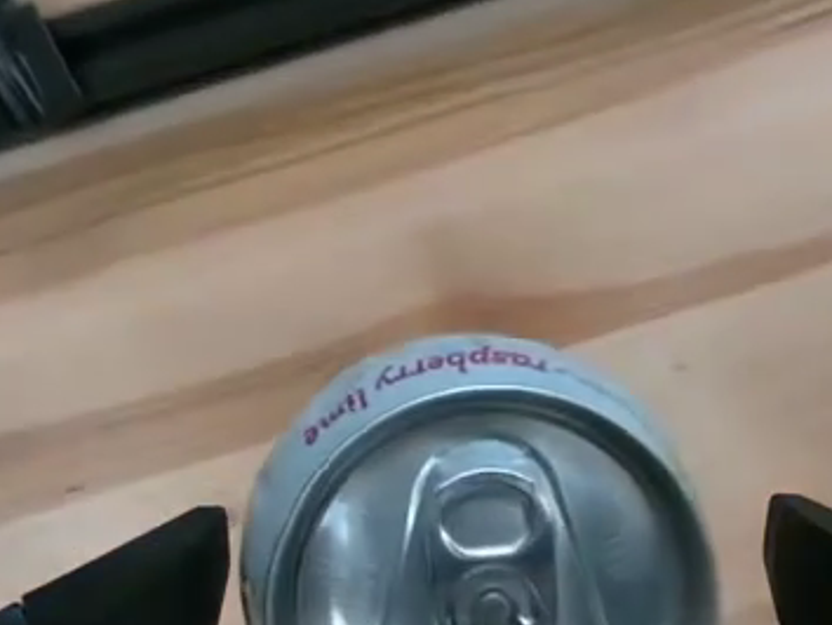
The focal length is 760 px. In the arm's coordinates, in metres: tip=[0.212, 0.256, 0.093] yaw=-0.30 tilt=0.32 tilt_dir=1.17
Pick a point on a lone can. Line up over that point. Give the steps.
Lone can: pixel (475, 590)
Going straight down, the gripper lands at: (479, 542)
Gap right in the image ≈ -0.002 m
Gap up in the image ≈ -0.005 m
Image right, in the arm's axes = (cos(yaw), sin(yaw)) = (cos(-0.30), sin(-0.30)) = (0.955, -0.296)
Image up, in the arm's axes = (-sin(yaw), cos(yaw)) = (0.296, 0.955)
Move = gap right × image right + gap up × image up = -0.002 × (0.955, -0.296) + (-0.005) × (0.296, 0.955) = (-0.003, -0.004) m
New position = tip + move = (0.212, 0.256) + (-0.003, -0.004) = (0.209, 0.252) m
Distance to move = √((-0.003)² + (-0.004)²) = 0.005 m
Lined up before moving (within 0.02 m)? 0.005 < 0.02, so yes
